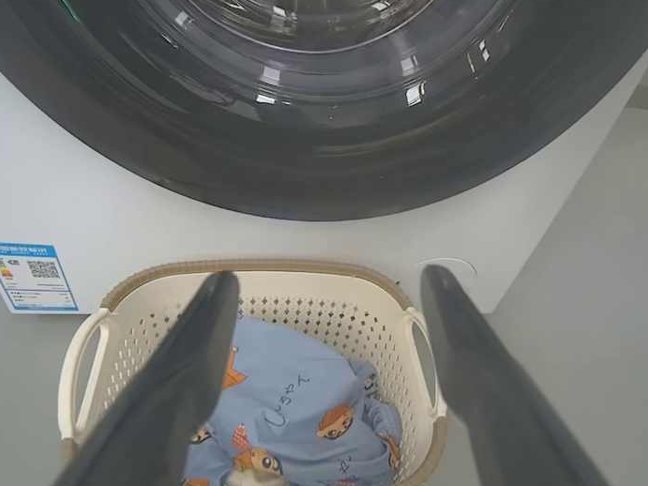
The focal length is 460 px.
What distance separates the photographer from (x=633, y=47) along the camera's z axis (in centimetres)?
29.8

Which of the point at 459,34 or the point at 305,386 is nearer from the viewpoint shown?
the point at 459,34

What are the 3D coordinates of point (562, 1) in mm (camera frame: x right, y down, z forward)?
(162, -164, 293)

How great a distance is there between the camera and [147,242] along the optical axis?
0.459 meters

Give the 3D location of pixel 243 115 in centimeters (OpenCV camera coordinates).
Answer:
(-6.1, -9.5, 34.4)

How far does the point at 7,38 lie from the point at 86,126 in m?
0.071

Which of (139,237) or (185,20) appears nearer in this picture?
(185,20)

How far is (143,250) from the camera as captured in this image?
46.6 cm

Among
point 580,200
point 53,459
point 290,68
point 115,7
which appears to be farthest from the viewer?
point 580,200

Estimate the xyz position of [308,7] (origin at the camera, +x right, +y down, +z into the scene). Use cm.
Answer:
(-1.3, -18.8, 35.6)

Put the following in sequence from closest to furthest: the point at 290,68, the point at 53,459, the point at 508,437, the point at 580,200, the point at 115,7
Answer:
the point at 508,437, the point at 115,7, the point at 290,68, the point at 53,459, the point at 580,200

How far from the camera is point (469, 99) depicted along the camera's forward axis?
343 millimetres

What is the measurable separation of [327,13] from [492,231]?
11.22 inches

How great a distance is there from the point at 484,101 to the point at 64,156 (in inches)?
13.34

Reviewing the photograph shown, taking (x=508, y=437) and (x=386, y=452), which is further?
(x=386, y=452)

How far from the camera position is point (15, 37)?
0.279m

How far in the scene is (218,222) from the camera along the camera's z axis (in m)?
0.448

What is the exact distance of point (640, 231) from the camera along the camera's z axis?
842 millimetres

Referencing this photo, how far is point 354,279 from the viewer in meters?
0.488

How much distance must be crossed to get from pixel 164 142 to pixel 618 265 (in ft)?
2.459

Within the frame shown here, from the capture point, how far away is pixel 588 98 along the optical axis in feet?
1.073

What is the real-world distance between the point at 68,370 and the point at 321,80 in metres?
0.291

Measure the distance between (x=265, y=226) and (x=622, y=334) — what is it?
1.773ft
